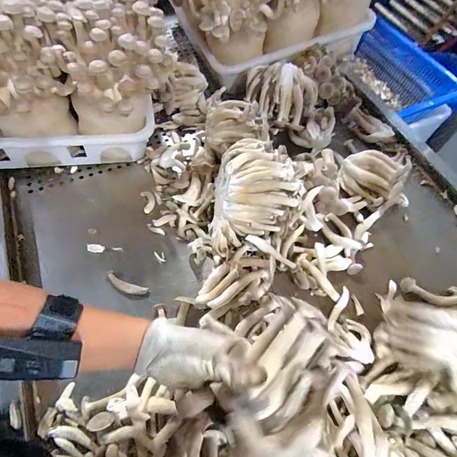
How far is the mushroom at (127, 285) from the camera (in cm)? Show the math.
Edges: (107, 275), (148, 293)
Physical size: about 7.6 cm
Apparent size = sqrt((148 - 107)^2 + (293 - 275)^2) = 45 px
Focal length: about 310 px
Depth = focal length * physical size / apparent size = 310 * 7.6 / 45 = 52.4 cm
